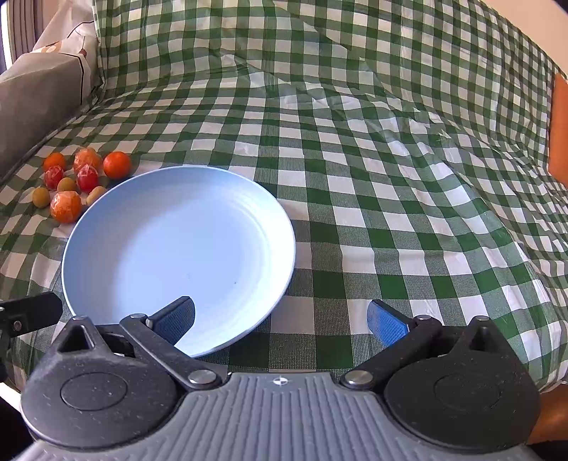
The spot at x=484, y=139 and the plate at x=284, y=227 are 65 centimetres apart.
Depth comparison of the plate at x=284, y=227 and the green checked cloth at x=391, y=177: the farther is the green checked cloth.
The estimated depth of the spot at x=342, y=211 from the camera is 28 centimetres.
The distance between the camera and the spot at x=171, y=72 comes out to 47 centimetres.
